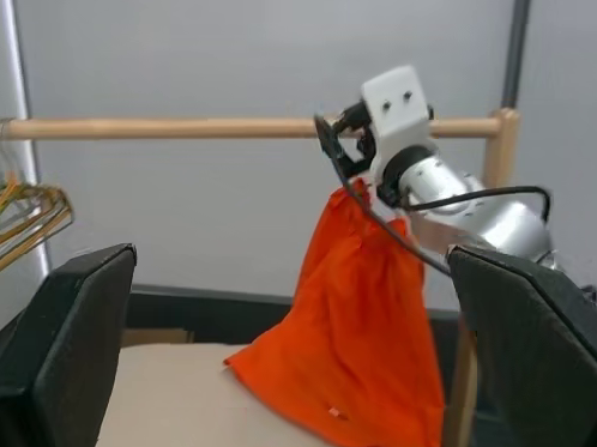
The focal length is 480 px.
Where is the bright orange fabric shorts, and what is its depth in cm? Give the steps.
Pixel: (353, 338)
Opposite edges: (302, 425), (424, 277)
Apparent size = √((424 - 302)² + (425 - 277)²) = 192 px
Physical size ≈ 22.1 cm
Distance = focal length · physical size / apparent size = 480 · 22.1 / 192 = 55.2 cm
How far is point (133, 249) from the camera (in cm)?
10.3
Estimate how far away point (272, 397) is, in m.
0.59
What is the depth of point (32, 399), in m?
0.06
